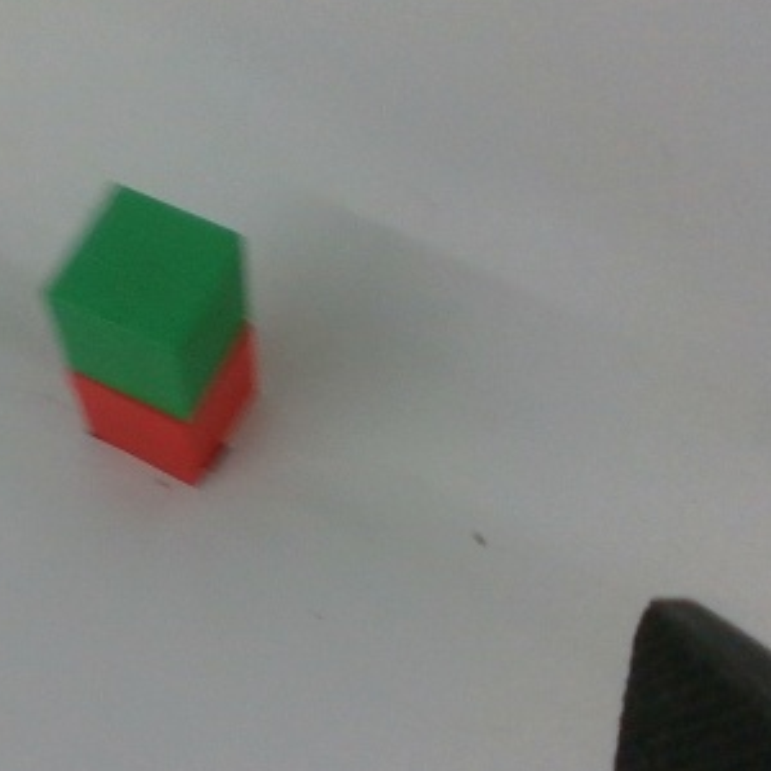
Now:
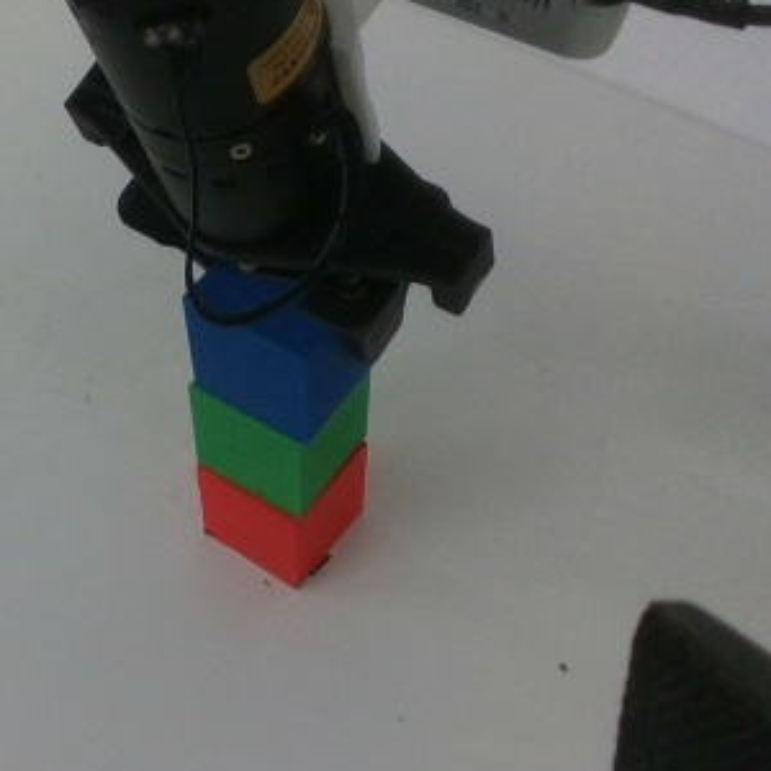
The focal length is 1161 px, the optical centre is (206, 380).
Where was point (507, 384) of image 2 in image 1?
[397, 233]
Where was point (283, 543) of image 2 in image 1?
[176, 445]
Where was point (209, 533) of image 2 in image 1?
[95, 435]
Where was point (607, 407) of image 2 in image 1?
[503, 248]
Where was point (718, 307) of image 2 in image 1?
[611, 124]
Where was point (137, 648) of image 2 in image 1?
[32, 570]
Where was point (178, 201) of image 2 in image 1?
moved
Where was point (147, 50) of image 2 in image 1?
moved
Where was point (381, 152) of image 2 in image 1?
moved
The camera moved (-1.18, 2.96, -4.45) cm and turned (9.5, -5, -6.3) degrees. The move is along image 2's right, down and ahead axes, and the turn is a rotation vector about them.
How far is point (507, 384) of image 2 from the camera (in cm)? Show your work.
Match in image 1: (397, 233)
Lens distortion: small
Without the rotation = (397, 233) rotated by (-9.5, 5, 6.3) degrees = (506, 453)
Disparity in y = 453 − 384 = 69 px
Pixels from centre = 453 − 380 = 73 px
Depth = (focal length × move down − pixels from centre × move ahead) ÷ disparity = (1161 × 2.96 − 73 × (-4.45)) ÷ 69 = (3436.56 − (-324.85)) ÷ 69 = 3761.41 ÷ 69 = 54.5 cm
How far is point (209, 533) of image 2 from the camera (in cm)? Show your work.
Match in image 1: (95, 435)
Lens distortion: small
Without the rotation = (95, 435) rotated by (-9.5, 5, 6.3) degrees = (179, 623)
Disparity in y = 623 − 533 = 90 px
Pixels from centre = 623 − 380 = 243 px
Depth = (focal length × move down − pixels from centre × move ahead) ÷ disparity = (1161 × 2.96 − 243 × (-4.45)) ÷ 90 = (3436.56 − (-1081.35)) ÷ 90 = 4517.91 ÷ 90 = 50.2 cm
